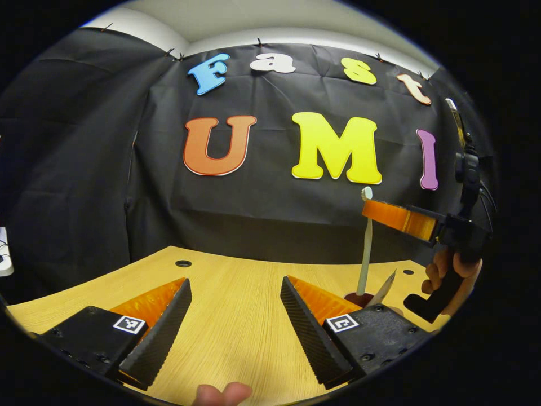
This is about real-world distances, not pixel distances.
The straight-line distance between the spot at x=195, y=108 and the spot at x=293, y=220 is 65.2 cm.
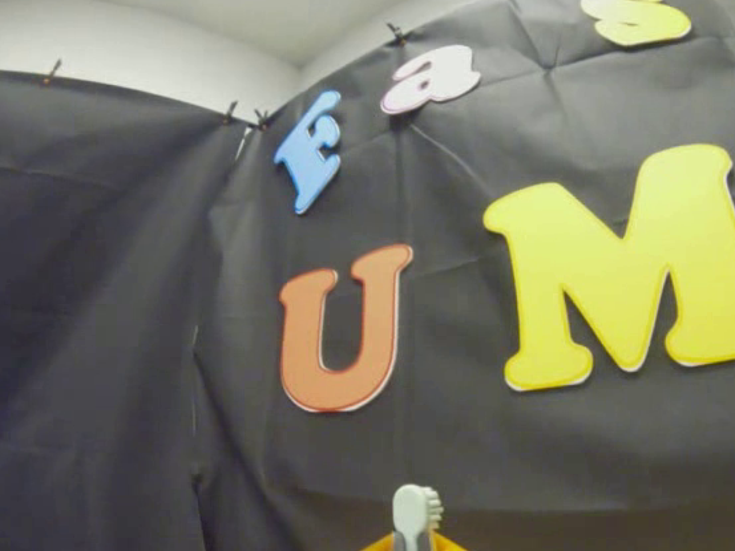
The straight-line distance between the spot at x=538, y=539 and the spot at x=291, y=136 is 121.4 cm.
